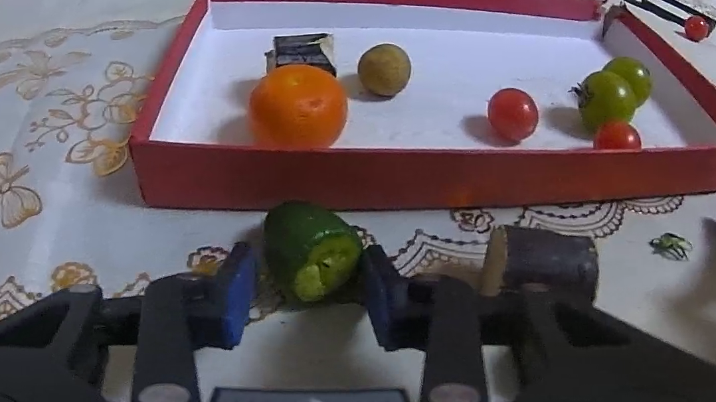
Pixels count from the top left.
Q1. What's the range from the camera to the longan located at (x=382, y=69)?
A1. approx. 9.9 in

Q2. From this photo, how wide is the longan located at (x=382, y=69)?
A2. approx. 1.1 in

Q3. How far is the longan located at (x=382, y=69) from the red tray located at (x=430, y=178)?
A3. approx. 3.4 in

